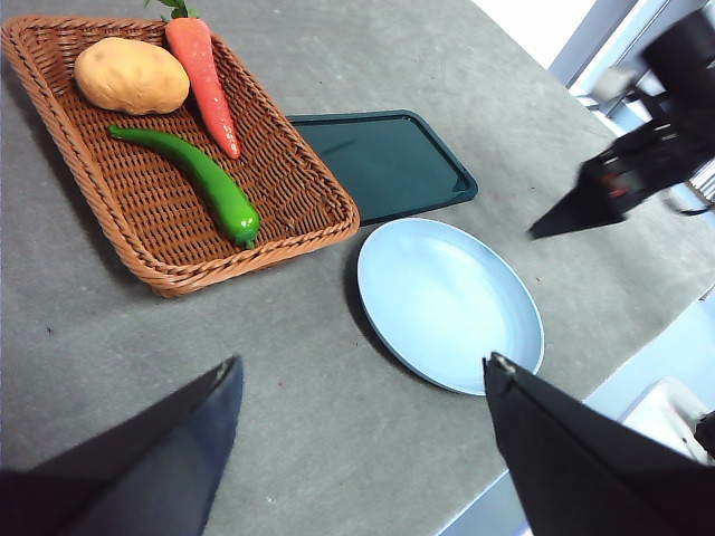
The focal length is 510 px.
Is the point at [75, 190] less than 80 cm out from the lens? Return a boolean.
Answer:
true
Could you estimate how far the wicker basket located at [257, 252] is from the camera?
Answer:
35.9 cm
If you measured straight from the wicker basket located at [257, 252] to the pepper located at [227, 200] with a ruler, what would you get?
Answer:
7.6 cm
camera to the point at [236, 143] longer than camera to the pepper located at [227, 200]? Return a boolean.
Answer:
true
